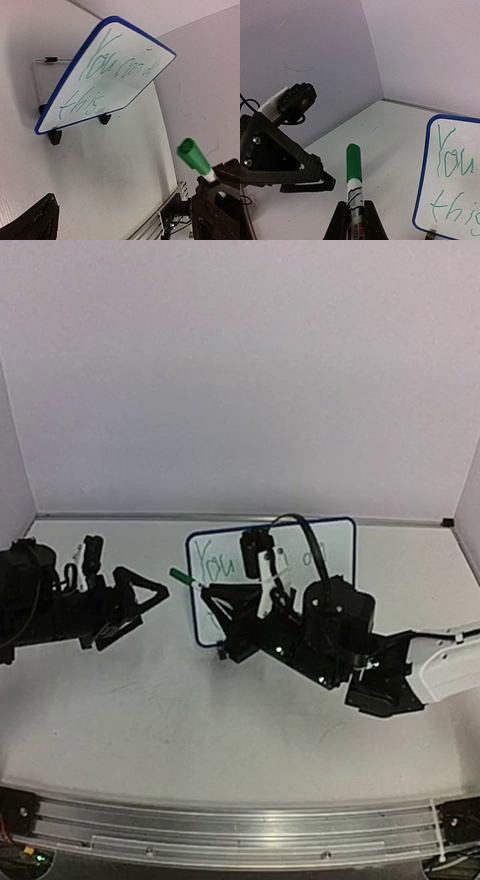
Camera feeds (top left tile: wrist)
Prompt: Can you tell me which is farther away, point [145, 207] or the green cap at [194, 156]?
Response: point [145, 207]

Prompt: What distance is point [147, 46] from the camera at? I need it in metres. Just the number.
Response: 0.227

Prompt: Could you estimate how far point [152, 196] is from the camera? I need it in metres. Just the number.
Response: 0.524

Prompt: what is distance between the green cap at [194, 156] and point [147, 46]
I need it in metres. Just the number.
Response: 0.183

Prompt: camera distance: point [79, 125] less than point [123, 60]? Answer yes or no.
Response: no

